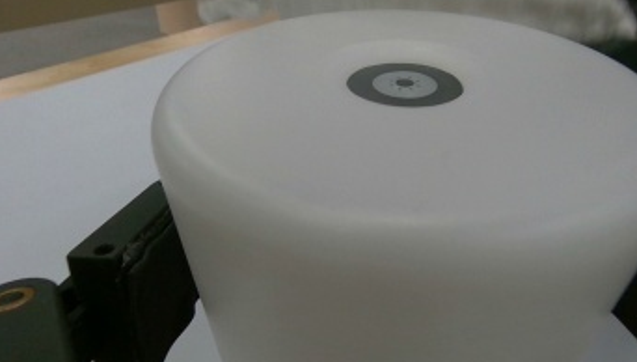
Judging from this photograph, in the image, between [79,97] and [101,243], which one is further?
[79,97]

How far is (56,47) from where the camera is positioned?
172.8 centimetres

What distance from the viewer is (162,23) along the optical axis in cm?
203.6

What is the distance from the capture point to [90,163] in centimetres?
28.2

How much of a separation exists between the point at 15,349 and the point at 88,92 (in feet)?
1.161

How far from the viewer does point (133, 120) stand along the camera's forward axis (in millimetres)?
326

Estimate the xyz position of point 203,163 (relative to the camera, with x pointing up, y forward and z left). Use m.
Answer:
(0.002, 0.053, 0.015)

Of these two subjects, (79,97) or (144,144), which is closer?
(144,144)

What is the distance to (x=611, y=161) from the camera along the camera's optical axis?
1.95 inches

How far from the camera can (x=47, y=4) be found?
1354 millimetres

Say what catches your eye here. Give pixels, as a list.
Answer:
- cup [418, 217]

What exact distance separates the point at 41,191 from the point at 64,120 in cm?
8.6

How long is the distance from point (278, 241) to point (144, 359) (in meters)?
0.045

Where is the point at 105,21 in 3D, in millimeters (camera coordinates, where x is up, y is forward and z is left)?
(706, 1847, 941)

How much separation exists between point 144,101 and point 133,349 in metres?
0.314

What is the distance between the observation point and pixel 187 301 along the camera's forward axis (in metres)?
0.085

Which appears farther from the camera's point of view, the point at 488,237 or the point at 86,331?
the point at 86,331

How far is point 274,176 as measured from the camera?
0.050m
